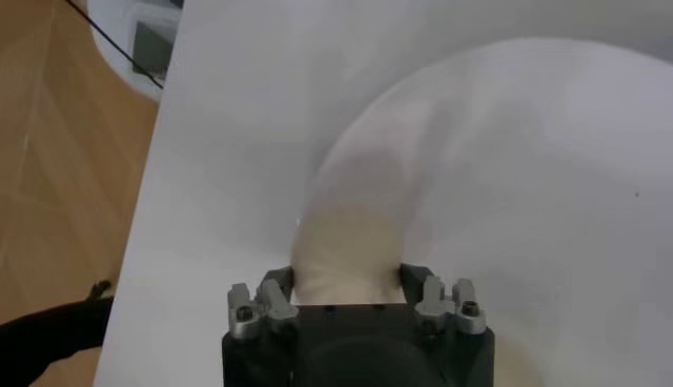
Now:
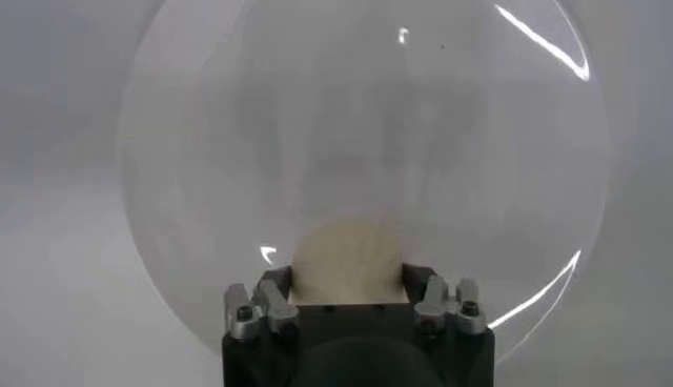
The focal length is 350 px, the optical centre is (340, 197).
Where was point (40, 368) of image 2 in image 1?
[168, 370]
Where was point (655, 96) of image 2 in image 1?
out of view
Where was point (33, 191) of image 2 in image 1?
[200, 221]
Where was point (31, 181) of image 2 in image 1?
[201, 212]
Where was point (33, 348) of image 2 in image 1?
[166, 352]
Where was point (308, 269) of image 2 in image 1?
moved
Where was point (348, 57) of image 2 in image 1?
[519, 181]
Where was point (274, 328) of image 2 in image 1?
on the gripper
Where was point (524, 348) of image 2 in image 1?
out of view
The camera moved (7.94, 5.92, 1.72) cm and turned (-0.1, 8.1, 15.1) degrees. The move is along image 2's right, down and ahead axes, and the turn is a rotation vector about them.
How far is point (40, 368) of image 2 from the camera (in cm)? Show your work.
In image 1: (168, 370)
Lens distortion: small
Corrected for the turn = (168, 370) rotated by (0.1, -8.1, -15.1) degrees = (159, 431)
Parallax in x = 159 - 40 = 119 px
Pixels from centre = 159 - 340 = -181 px
Depth = (focal length * move right - pixels from centre * move ahead) / parallax = (350 * 7.94 - (-181) * 1.72) / 119 = (2779 - (-311.32)) / 119 = 3090.32 / 119 = 26.0 cm
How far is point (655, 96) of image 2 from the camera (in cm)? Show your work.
In image 1: out of view, so can't triangulate
Estimated depth: about 26.1 cm
